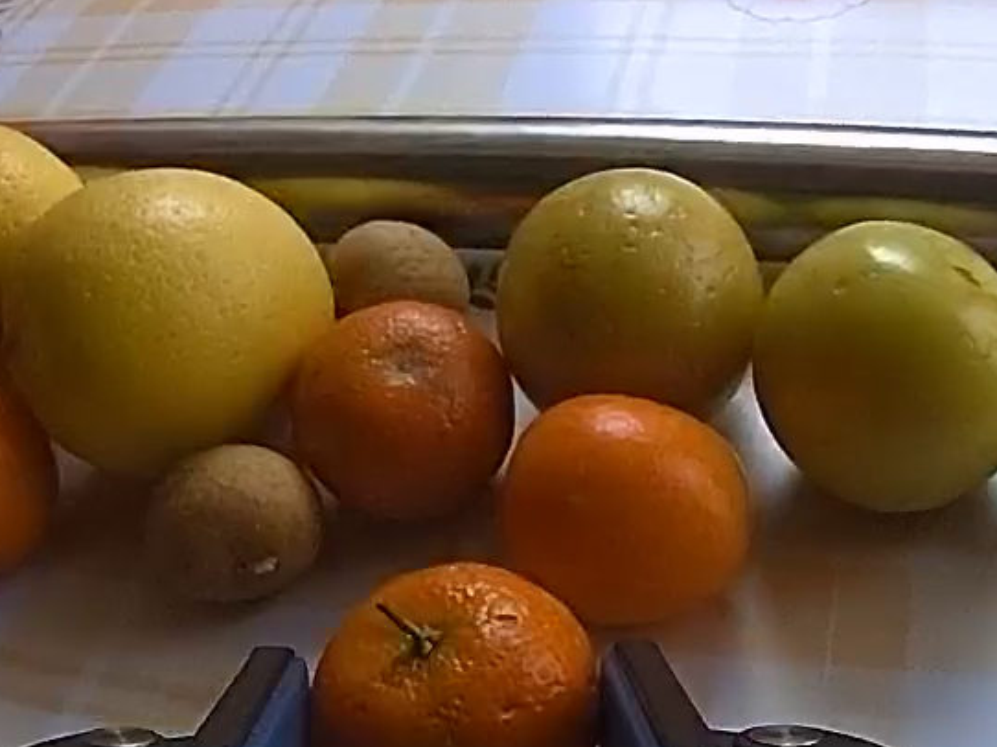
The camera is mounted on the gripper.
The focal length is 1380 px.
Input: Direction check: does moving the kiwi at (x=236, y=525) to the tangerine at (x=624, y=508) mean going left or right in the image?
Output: right
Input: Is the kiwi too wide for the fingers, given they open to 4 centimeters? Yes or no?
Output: no
